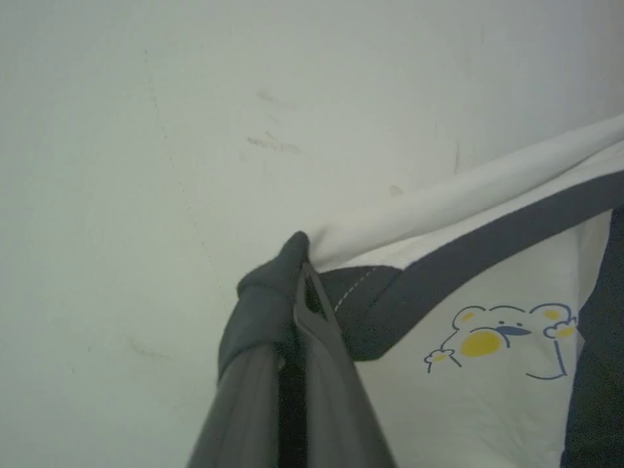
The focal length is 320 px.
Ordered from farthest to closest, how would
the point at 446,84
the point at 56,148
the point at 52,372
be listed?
the point at 446,84, the point at 52,372, the point at 56,148

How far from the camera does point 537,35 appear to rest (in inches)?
8.92

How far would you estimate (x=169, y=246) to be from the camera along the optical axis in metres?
0.176

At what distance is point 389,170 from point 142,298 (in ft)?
0.560

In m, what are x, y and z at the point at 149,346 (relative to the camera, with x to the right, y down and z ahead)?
(-0.098, 0.069, 0.192)

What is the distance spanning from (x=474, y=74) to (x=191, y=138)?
0.622ft

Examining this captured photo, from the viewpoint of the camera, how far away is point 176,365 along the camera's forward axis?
203 mm

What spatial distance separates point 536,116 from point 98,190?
306mm

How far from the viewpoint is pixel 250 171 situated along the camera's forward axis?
0.589ft

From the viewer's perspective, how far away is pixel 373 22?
0.586ft

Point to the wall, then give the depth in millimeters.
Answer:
(83, 163), 147 millimeters

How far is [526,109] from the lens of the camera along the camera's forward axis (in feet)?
0.802

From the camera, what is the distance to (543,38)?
0.754ft

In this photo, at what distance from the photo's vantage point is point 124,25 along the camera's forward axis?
0.446 ft

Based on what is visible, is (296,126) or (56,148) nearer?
(56,148)

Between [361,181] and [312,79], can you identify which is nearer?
[312,79]

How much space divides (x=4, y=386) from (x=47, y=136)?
0.141 m

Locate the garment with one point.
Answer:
(492, 390)

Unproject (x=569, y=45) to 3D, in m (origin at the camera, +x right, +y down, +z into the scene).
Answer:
(0.198, -0.146, 0.241)
